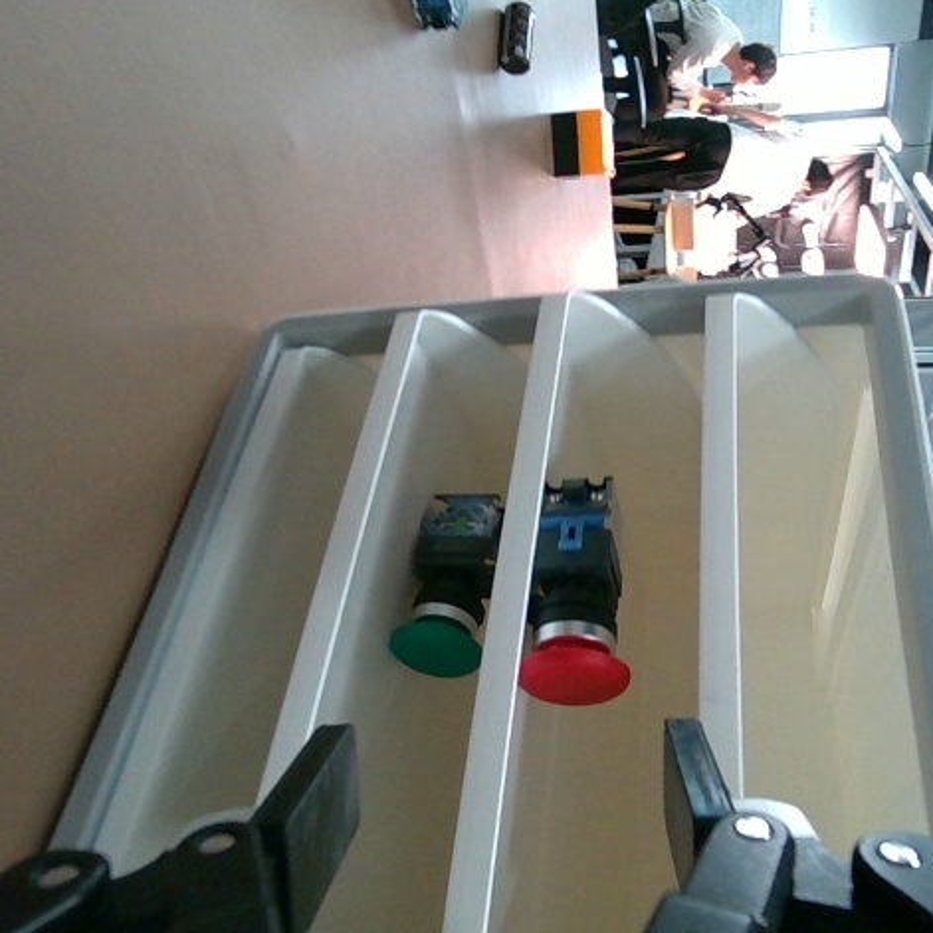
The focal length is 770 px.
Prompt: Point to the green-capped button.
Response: (442, 648)

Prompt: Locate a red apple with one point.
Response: no red apple visible

